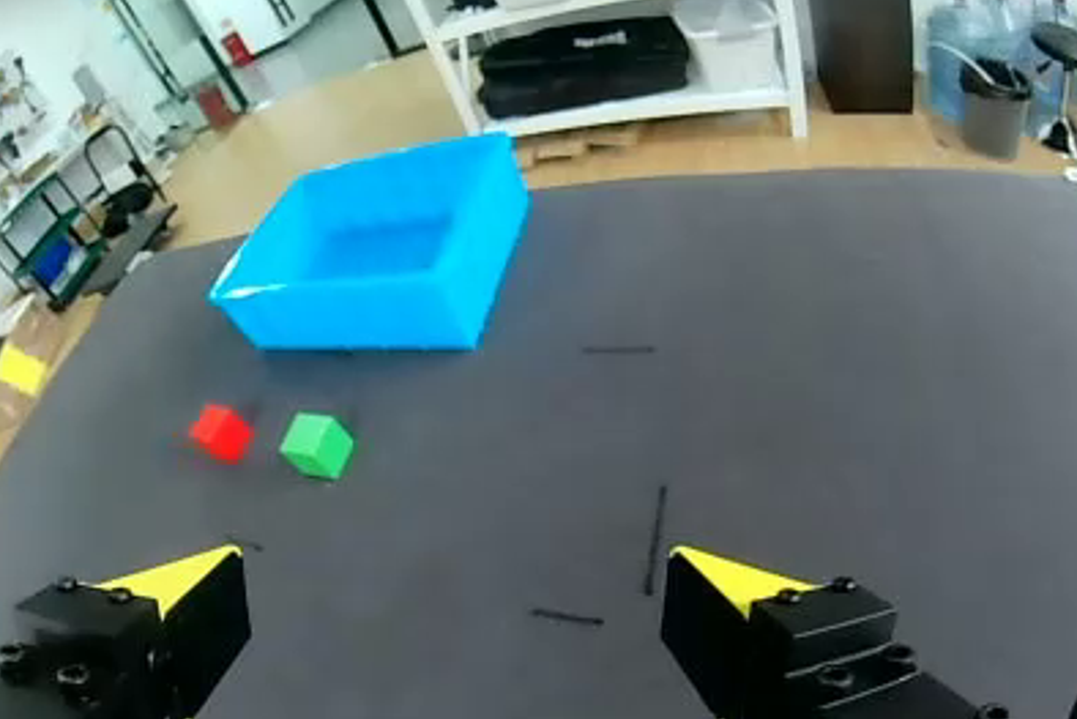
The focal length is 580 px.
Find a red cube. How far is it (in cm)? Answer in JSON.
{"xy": [222, 433], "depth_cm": 40.0}
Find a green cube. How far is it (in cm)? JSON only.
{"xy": [321, 446], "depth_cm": 35.0}
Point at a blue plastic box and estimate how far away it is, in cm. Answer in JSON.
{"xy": [381, 252], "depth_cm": 51.3}
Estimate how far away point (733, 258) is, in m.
0.357
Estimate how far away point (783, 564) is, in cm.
22.7
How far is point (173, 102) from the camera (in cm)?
395.9
